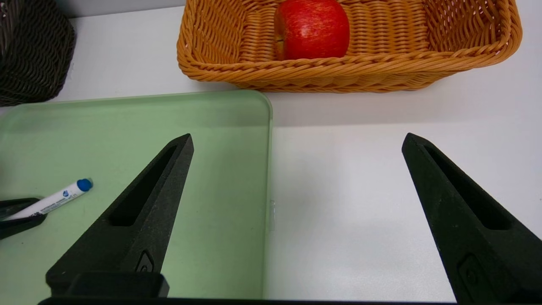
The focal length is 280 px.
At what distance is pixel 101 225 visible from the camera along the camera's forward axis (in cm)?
6.9

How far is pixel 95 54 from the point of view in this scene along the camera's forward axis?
1.336 ft

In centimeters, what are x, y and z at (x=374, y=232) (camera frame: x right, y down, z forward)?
(9.7, 7.5, 26.2)

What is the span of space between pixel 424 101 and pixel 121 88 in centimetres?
38.5

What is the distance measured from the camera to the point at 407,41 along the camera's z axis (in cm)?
31.7

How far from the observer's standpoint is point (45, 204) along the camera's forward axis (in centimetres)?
31.4

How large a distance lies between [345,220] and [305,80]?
0.152 meters

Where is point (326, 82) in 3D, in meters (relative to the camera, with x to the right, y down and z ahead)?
(0.057, -0.078, 0.298)

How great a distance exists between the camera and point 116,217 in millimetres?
74

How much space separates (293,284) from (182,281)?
111 mm

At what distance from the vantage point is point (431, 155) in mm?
98

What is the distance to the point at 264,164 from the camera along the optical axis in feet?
0.996

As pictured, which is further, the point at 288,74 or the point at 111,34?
the point at 111,34

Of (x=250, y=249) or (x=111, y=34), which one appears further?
(x=111, y=34)

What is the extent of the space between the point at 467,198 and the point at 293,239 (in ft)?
0.673

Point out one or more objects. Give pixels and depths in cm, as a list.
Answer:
- blue cap [84, 184]: 31.7 cm
- red apple [311, 29]: 25.3 cm

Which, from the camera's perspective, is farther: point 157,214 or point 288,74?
point 288,74

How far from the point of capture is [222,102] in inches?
13.42
